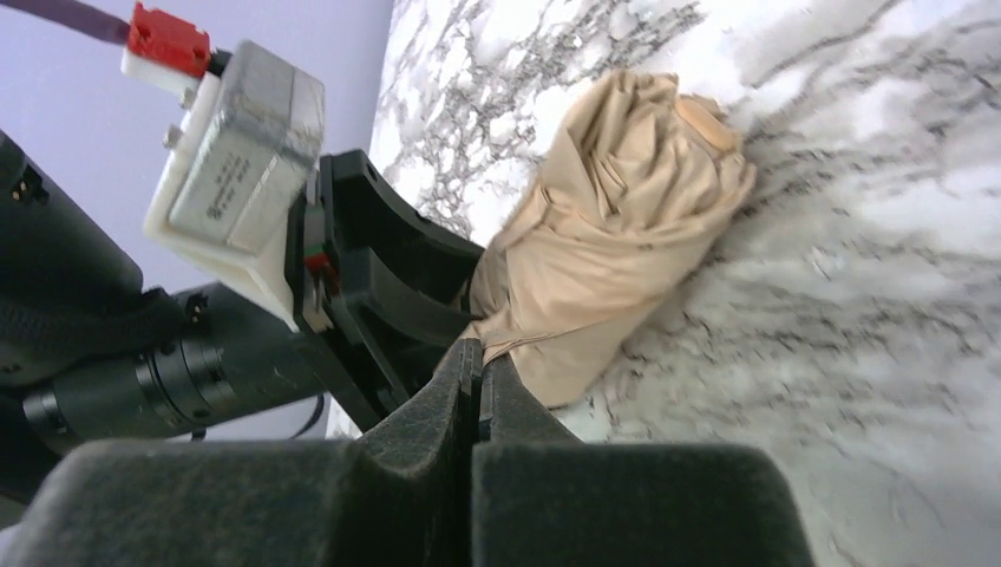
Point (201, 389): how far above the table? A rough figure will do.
Roughly 154 mm
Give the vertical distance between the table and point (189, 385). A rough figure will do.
Roughly 158 mm
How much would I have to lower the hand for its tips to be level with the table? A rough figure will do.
Roughly 84 mm
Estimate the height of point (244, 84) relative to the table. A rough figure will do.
Roughly 156 mm
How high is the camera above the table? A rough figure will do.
Roughly 155 mm
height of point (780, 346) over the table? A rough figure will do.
Roughly 0 mm
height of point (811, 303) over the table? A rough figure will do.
Roughly 0 mm
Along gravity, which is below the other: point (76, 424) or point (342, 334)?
Point (342, 334)
